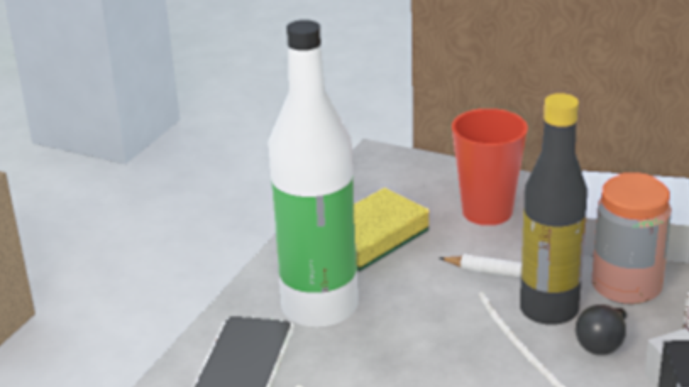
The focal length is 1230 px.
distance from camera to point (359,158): 147.6 centimetres
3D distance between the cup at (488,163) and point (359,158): 23.1 centimetres
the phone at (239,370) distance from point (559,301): 30.9 centimetres
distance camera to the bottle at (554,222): 112.5 centimetres
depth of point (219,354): 116.3 centimetres
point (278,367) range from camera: 114.9 centimetres
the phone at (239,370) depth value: 114.1 centimetres
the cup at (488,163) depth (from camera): 128.6 centimetres
